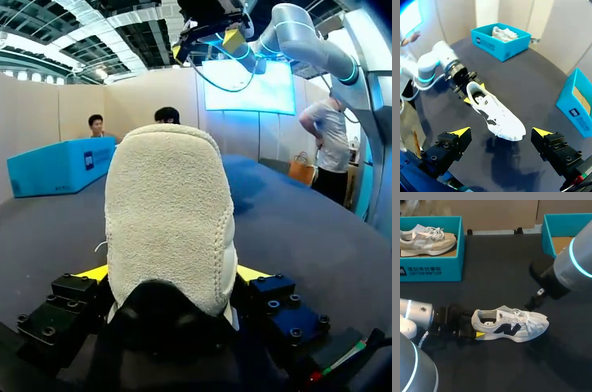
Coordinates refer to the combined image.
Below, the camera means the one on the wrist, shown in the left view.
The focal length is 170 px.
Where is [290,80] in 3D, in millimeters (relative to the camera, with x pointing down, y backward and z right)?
(-1277, -1414, 1111)

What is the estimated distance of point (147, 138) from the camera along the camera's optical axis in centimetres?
8.6

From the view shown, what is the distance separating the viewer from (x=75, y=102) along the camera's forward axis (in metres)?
1.79

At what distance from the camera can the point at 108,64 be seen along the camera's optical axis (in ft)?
11.15

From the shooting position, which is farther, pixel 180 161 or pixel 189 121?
pixel 189 121

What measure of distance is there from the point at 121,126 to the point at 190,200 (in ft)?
8.82

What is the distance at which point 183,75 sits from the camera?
196.6 centimetres

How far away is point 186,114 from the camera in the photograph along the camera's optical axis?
2141 millimetres

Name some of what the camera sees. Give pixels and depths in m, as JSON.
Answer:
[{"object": "shoe", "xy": [167, 212], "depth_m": 0.083}]

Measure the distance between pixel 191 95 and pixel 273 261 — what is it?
2.37 m

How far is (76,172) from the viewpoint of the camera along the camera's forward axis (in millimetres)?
371

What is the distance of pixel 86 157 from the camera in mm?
424

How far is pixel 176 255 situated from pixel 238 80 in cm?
207.9

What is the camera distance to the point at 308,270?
0.470ft

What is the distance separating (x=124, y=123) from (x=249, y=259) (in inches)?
104.11

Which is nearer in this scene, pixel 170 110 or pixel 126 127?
pixel 170 110

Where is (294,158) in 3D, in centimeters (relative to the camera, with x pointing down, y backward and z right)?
(-41.3, -168.3, 111.3)
